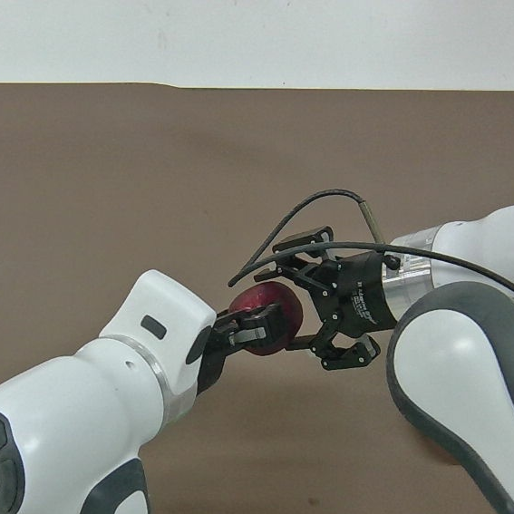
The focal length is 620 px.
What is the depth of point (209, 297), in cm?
88.8
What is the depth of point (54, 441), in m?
0.380
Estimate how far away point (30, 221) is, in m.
0.899
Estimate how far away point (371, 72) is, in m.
0.942
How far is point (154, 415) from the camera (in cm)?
45.8
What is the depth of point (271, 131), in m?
0.915
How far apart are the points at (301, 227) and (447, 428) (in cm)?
55.9
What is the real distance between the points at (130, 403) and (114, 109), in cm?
61.9
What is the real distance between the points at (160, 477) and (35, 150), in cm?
50.9
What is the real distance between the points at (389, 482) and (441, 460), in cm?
7.9
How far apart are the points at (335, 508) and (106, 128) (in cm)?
63.9
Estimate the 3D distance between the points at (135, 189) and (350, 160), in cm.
32.0
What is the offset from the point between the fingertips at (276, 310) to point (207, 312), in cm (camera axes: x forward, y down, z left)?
-23.2, 0.7, 7.8
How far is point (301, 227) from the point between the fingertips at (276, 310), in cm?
25.1
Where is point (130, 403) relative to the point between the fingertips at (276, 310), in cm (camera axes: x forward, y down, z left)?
-25.4, 7.2, 13.2
